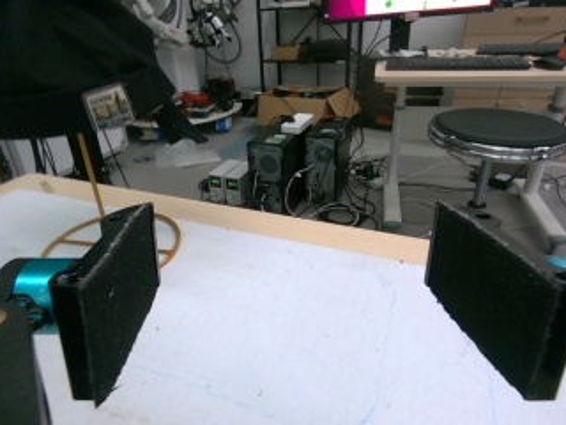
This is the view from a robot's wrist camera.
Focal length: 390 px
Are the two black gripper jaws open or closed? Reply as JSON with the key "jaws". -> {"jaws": "open"}
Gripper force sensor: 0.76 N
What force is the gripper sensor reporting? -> The gripper force sensor is reporting 0.76 N.
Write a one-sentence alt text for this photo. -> A gripper above a white tabletop, with a black fabric item on a stand to the left and a cluttered lab with computers and a round stool behind.
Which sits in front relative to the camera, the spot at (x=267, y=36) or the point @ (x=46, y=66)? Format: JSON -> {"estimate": "point @ (x=46, y=66)"}
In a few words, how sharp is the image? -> Slightly soft and low resolution
